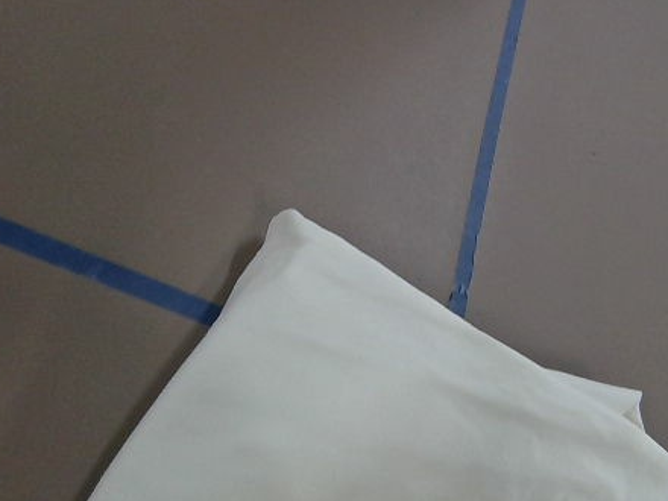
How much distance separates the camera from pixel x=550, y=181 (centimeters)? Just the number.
41.4
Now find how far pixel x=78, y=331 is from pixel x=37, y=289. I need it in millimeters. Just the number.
23
